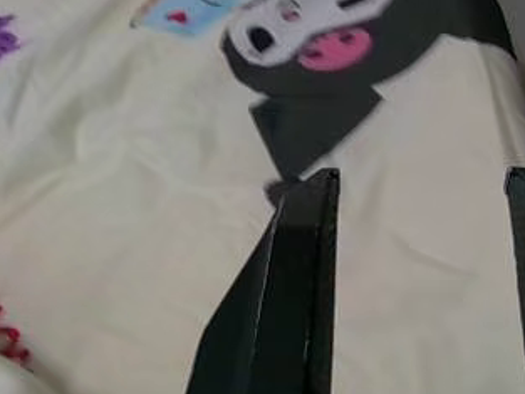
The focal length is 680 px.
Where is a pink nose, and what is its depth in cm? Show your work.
Position in the image: (334, 51)
Edges: (300, 61), (370, 41)
Apparent span = √((370 − 300)² + (61 − 41)²) = 73 px
Physical span ≈ 4.2 cm
Depth = focal length × physical span / apparent span = 680 × 4.2 / 73 = 39.1 cm
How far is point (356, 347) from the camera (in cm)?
23.6
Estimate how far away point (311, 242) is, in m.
0.086
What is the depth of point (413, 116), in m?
0.326
